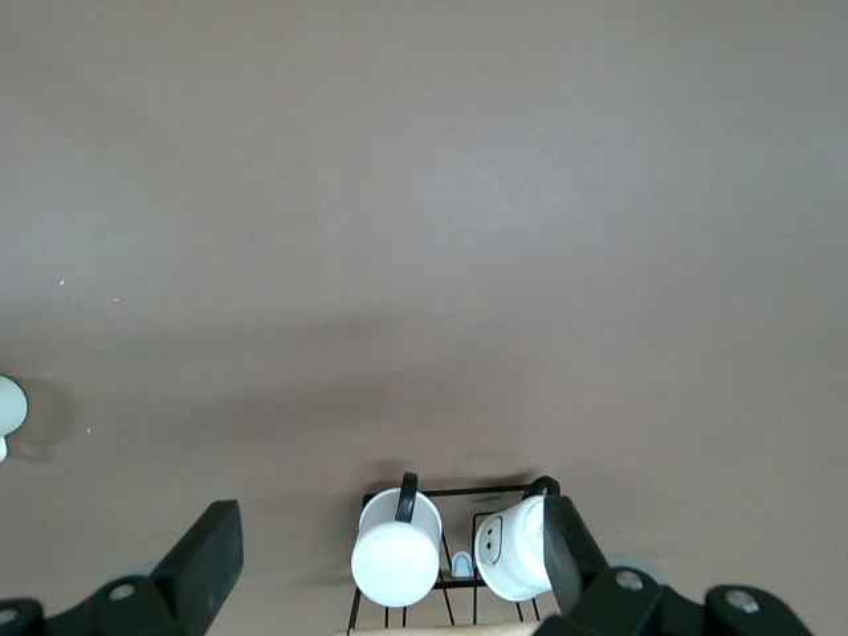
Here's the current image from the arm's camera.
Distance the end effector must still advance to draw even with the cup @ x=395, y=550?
31.3 centimeters
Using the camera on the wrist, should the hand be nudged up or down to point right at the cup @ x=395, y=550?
Down
